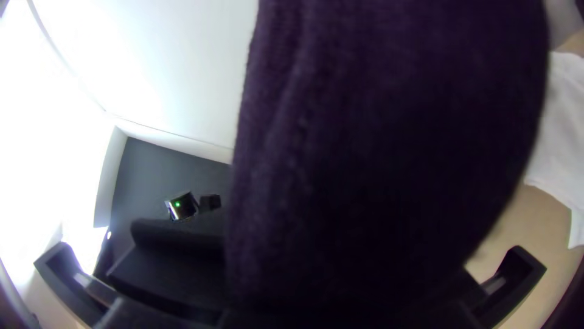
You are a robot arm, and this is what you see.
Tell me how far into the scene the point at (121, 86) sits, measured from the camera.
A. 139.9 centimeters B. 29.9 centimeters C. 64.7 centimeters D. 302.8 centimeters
C

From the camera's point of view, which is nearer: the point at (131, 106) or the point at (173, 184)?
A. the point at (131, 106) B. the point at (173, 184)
A

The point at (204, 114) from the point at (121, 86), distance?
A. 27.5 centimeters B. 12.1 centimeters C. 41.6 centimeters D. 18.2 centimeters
C

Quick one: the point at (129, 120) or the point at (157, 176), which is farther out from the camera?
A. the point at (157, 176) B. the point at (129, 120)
A

